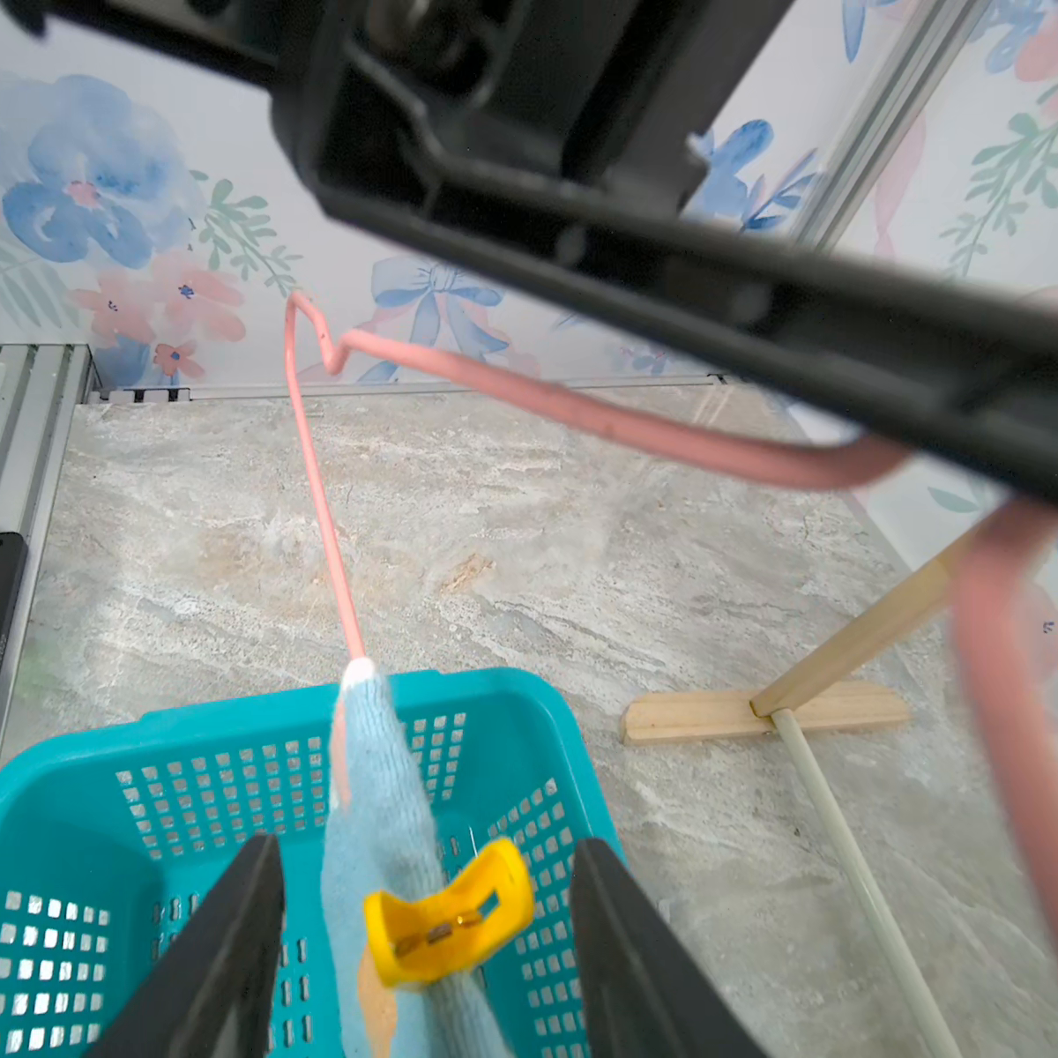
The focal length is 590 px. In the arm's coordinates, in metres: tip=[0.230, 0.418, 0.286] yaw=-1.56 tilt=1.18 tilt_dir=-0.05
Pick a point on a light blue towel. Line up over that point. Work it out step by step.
Light blue towel: at (375, 778)
Going straight down, the gripper lands at: (354, 1007)
Error right in the picture ≈ -0.011 m (as if seen from straight overhead; perspective puts the point's pixel right of the landing spot)
Error up in the picture ≈ 0.025 m
Picture right, in the arm's axes = (cos(yaw), sin(yaw)) = (cos(-1.56), sin(-1.56)) = (0.011, -1.000)
Picture up, in the arm's axes = (-sin(yaw), cos(yaw)) = (1.000, 0.011)
Move = error right × picture right + error up × picture up = -0.011 × (0.011, -1.000) + 0.025 × (1.000, 0.011) = (0.025, 0.011) m
New position = tip + move = (0.230, 0.418) + (0.025, 0.011) = (0.255, 0.429) m
Distance to move = √(0.025² + 0.011²) = 0.027 m
Lined up before moving (within 0.02 m)? 0.027 ≥ 0.02, so no
